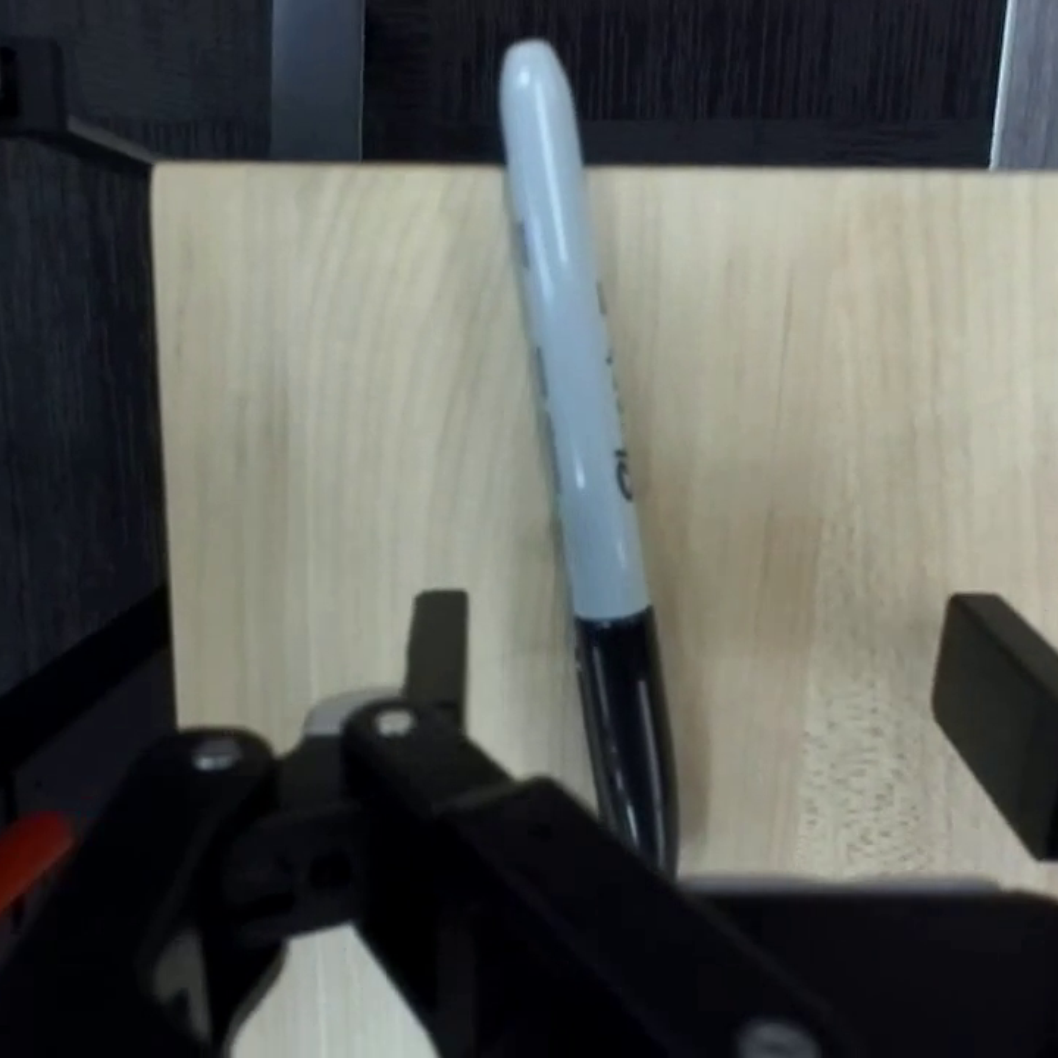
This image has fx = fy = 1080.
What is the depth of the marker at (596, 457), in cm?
16.8
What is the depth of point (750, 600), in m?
0.180
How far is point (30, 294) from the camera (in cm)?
106.5
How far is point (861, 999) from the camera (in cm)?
8.3
